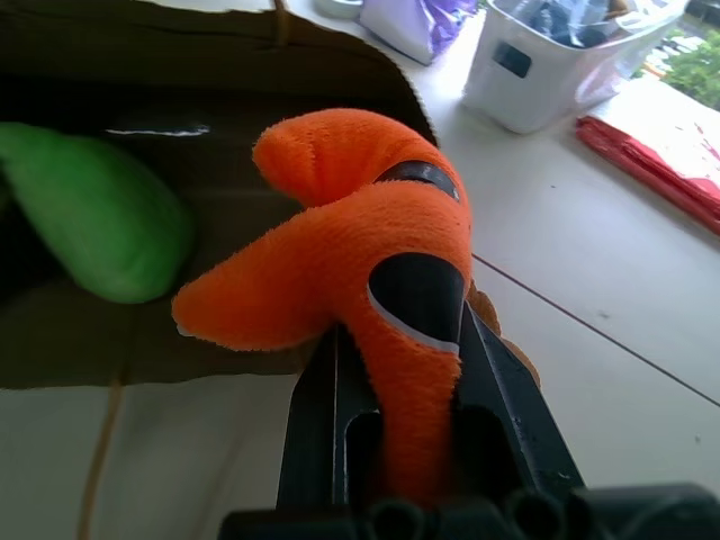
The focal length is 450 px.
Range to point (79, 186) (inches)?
6.8 in or so.

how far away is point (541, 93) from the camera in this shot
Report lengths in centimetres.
Point (541, 93) sits about 38.5 cm away.

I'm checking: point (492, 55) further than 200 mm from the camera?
Yes

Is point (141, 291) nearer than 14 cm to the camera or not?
No

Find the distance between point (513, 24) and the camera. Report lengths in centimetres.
About 34.6 cm from the camera.

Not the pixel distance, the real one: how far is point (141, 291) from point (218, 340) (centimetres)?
Just about 12.3 cm.

